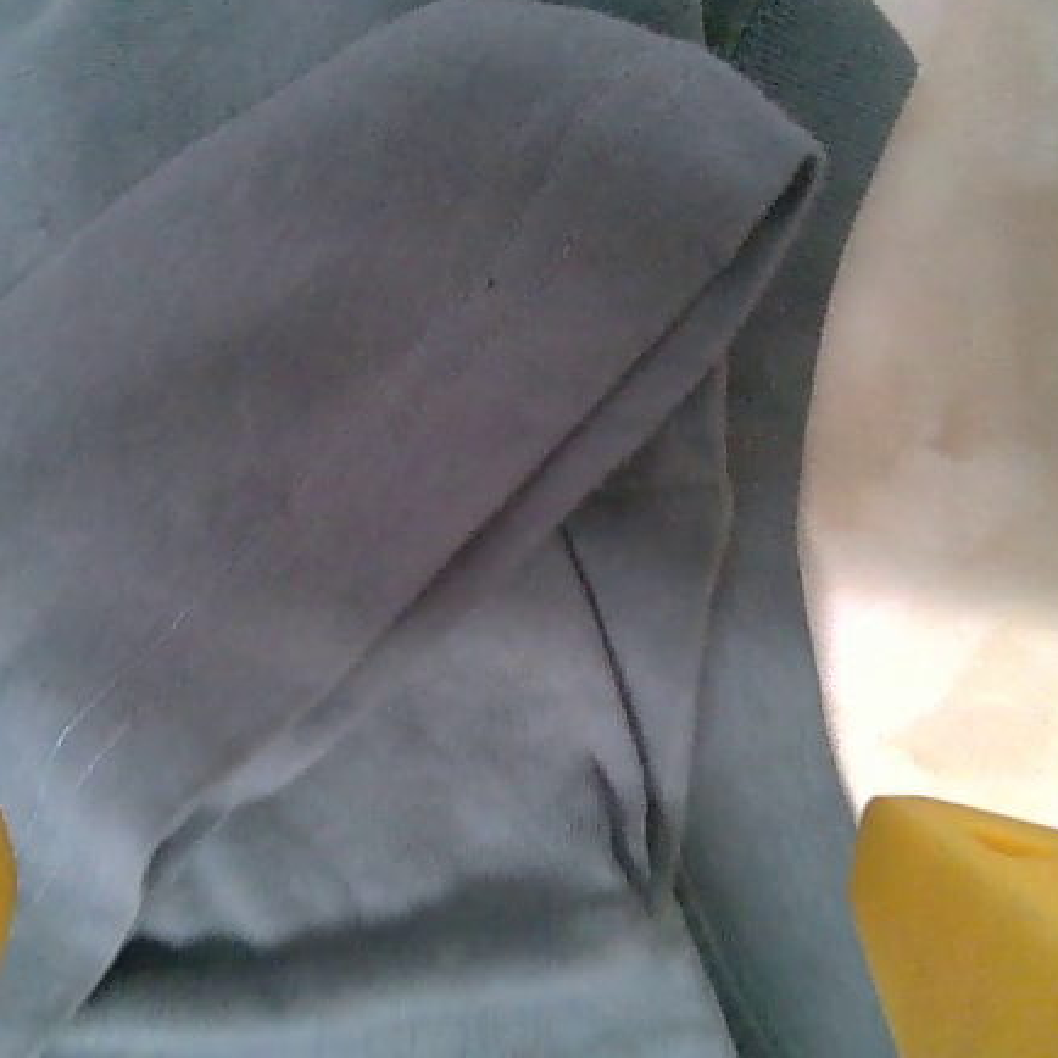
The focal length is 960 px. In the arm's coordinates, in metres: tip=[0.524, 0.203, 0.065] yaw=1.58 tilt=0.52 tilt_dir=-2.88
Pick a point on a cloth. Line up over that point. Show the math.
Cloth: at (142, 522)
Going straight down, the gripper lands at: (475, 743)
Offset right in the image ≈ -0.049 m
Offset up in the image ≈ 0.031 m
Image right, in the arm's axes = (cos(yaw), sin(yaw)) = (cos(1.58), sin(1.58)) = (-0.009, 1.000)
Image up, in the arm's axes = (-sin(yaw), cos(yaw)) = (-1.000, -0.009)
Move = offset right × image right + offset up × image up = -0.049 × (-0.009, 1.000) + 0.031 × (-1.000, -0.009) = (-0.031, -0.049) m
Goal = tip + move = (0.524, 0.203) + (-0.031, -0.049) = (0.493, 0.154) m
Distance to move = √((-0.031)² + (-0.049)²) = 0.058 m
Lined up to begin with (within 0.02 m)? 0.058 ≥ 0.02, so no
